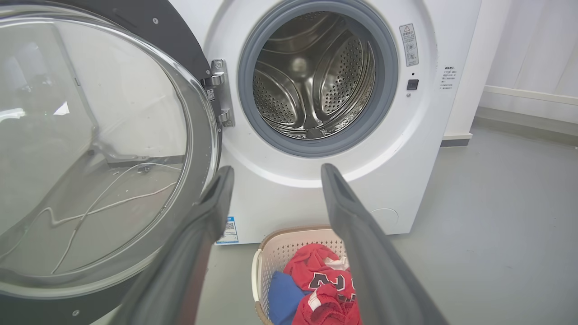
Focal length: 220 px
Checking: how far is the spot at pixel (461, 40) from my camera right now?
It's about 41.6 cm away.
Is the spot at pixel (146, 238) nearer to the camera than the spot at pixel (494, 229), or the other way round?
The spot at pixel (146, 238), it seems.
is the spot at pixel (476, 81) more distant from the lens than the spot at pixel (178, 26)
Yes.
